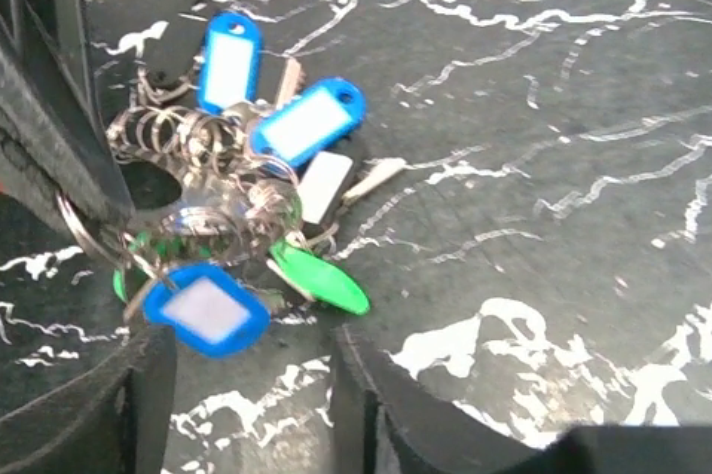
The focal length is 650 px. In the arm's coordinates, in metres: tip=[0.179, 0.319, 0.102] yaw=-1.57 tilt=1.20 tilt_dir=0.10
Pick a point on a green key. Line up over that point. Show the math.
Green key: at (315, 275)
Where the gripper would land: (324, 383)
Error right in the picture ≈ 0.003 m
Error up in the picture ≈ 0.032 m
Picture right, in the arm's axes = (cos(yaw), sin(yaw)) = (cos(-1.57), sin(-1.57)) = (0.001, -1.000)
Picture up, in the arm's axes = (-sin(yaw), cos(yaw)) = (1.000, 0.001)
Move = error right · picture right + error up · picture up = 0.003 · (0.001, -1.000) + 0.032 · (1.000, 0.001) = (0.032, -0.003) m
Goal = tip + move = (0.179, 0.319) + (0.032, -0.003) = (0.211, 0.316) m
Length of the move = √(0.032² + (-0.003)²) = 0.032 m
Lined up already (within 0.02 m)? 0.032 ≥ 0.02, so no
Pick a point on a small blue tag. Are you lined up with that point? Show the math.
Small blue tag: at (323, 113)
Where the gripper would land: (324, 383)
Error right in the picture ≈ 0.008 m
Error up in the picture ≈ 0.091 m
Picture right, in the arm's axes = (cos(yaw), sin(yaw)) = (cos(-1.57), sin(-1.57)) = (0.001, -1.000)
Picture up, in the arm's axes = (-sin(yaw), cos(yaw)) = (1.000, 0.001)
Move = error right · picture right + error up · picture up = 0.008 · (0.001, -1.000) + 0.091 · (1.000, 0.001) = (0.091, -0.008) m
Goal = tip + move = (0.179, 0.319) + (0.091, -0.008) = (0.270, 0.311) m
Length of the move = √(0.091² + (-0.008)²) = 0.091 m
Lined up (within 0.02 m)? 0.091 ≥ 0.02, so no
